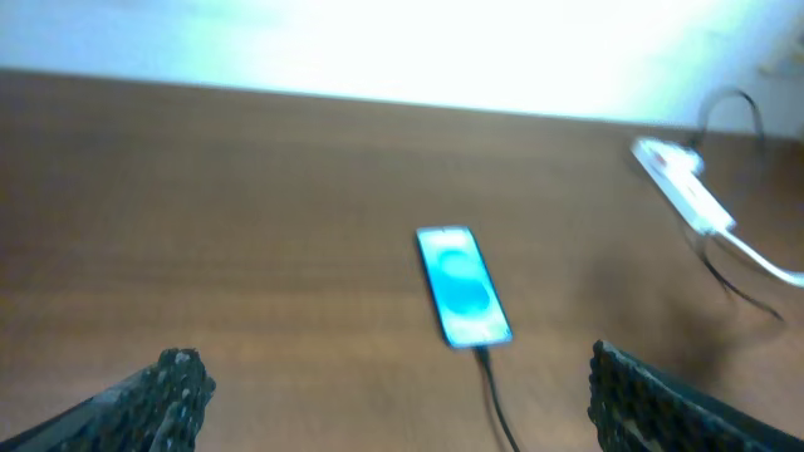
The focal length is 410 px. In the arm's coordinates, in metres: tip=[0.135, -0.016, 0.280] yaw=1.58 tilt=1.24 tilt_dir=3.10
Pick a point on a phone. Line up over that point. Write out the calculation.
Phone: at (472, 319)
Where the gripper would land: below the picture
Error right in the picture ≈ 0.124 m
Error up in the picture ≈ 0.199 m
Picture right, in the arm's axes = (cos(yaw), sin(yaw)) = (cos(1.58), sin(1.58)) = (-0.009, 1.000)
Picture up, in the arm's axes = (-sin(yaw), cos(yaw)) = (-1.000, -0.009)
Move = error right × picture right + error up × picture up = 0.124 × (-0.009, 1.000) + 0.199 × (-1.000, -0.009) = (-0.200, 0.122) m
Goal = tip + move = (0.135, -0.016) + (-0.200, 0.122) = (-0.065, 0.106) m
Length of the move = √((-0.200)² + 0.122²) = 0.234 m
Lined up before the move (within 0.02 m)? 0.234 ≥ 0.02, so no
